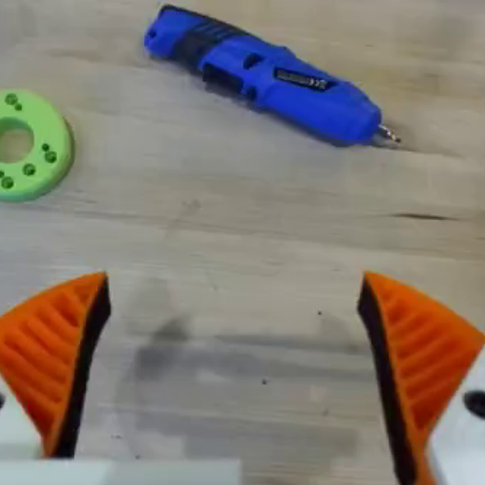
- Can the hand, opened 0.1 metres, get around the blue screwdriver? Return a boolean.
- True
